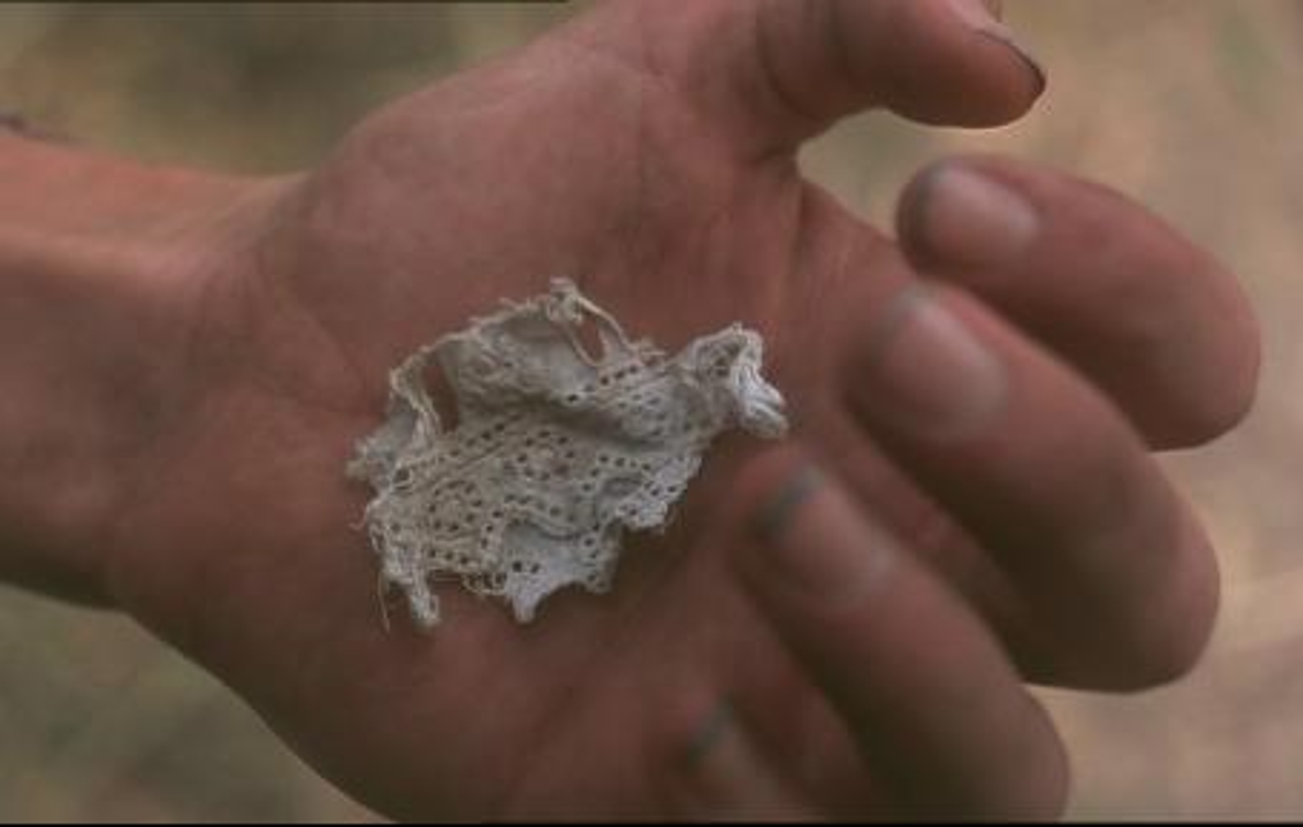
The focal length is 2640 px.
**Question:** For my lab report, what is the width of the white lace fragment?
**Answer:** approximately 0.034 meters

